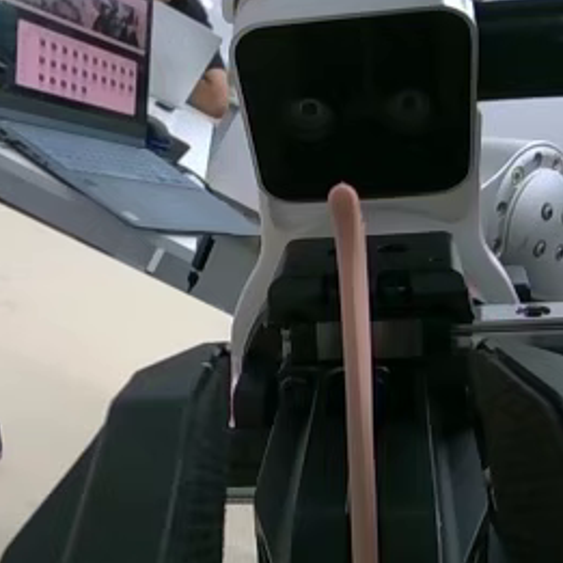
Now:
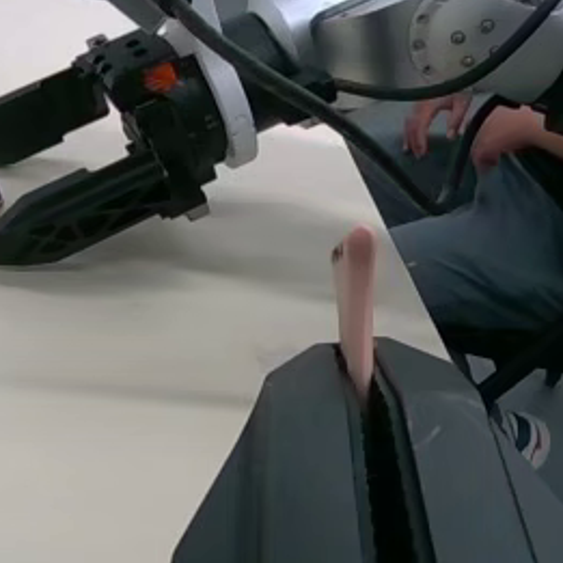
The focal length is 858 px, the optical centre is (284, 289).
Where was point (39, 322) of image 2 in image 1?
out of view
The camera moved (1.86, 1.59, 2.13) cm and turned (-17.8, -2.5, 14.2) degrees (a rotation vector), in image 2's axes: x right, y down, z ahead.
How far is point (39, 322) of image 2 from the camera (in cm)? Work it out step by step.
Match in image 1: out of view, so can't triangulate
Depth by eye ~ 29.3 cm
